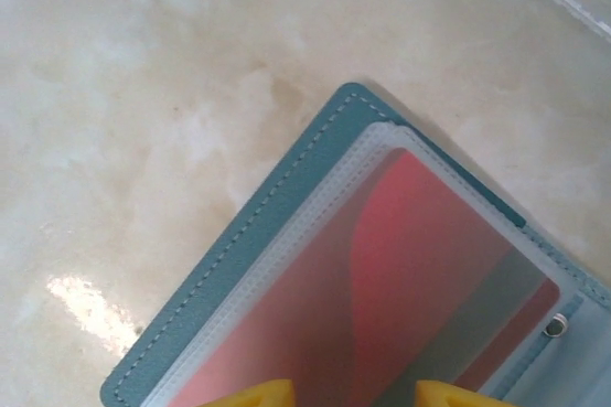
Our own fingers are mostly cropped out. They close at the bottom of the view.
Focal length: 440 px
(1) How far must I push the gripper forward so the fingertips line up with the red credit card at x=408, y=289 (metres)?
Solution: Roughly 0.020 metres ahead of the tips.
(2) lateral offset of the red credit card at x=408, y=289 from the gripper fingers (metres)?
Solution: Just about 0.013 metres to the right.
